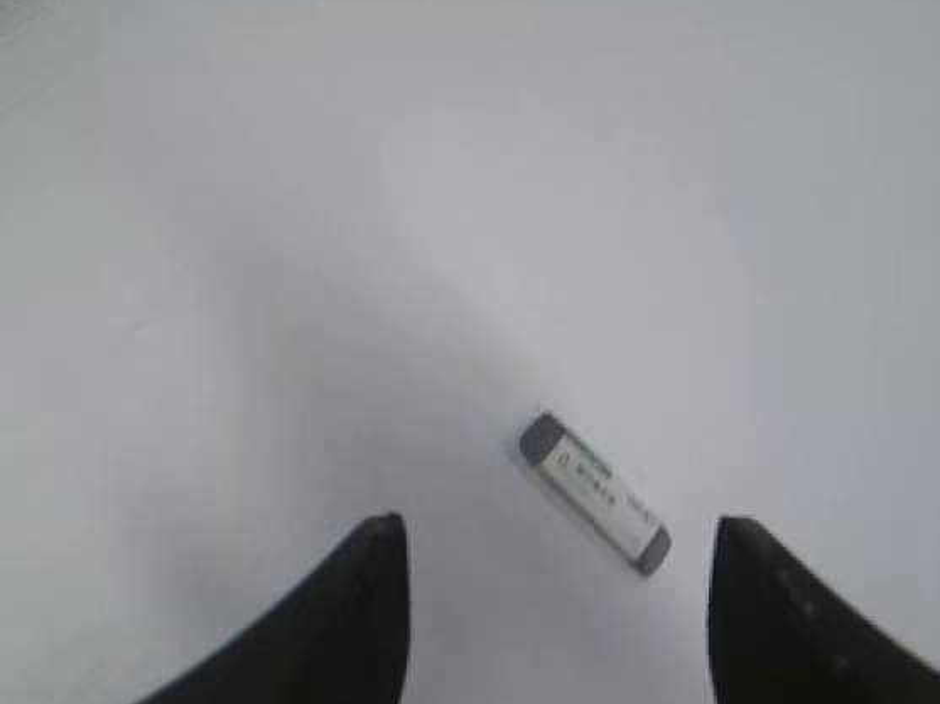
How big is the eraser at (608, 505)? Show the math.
Real span ≈ 6.5 cm
Edge pixels: (528, 425), (663, 559)
Span in the image = sqrt((663 - 528)^2 + (559 - 425)^2) = 190 px
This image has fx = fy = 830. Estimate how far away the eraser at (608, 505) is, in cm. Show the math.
Distance = focal length * real span / span in the image = 830 * 6.5 / 190 = 28.4 cm
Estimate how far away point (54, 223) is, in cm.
24.0
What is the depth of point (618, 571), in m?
0.278
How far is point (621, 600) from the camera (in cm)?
27.7
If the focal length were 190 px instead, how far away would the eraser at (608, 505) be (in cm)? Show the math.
Distance = focal length * real span / span in the image = 190 * 6.5 / 190 = 6.5 cm
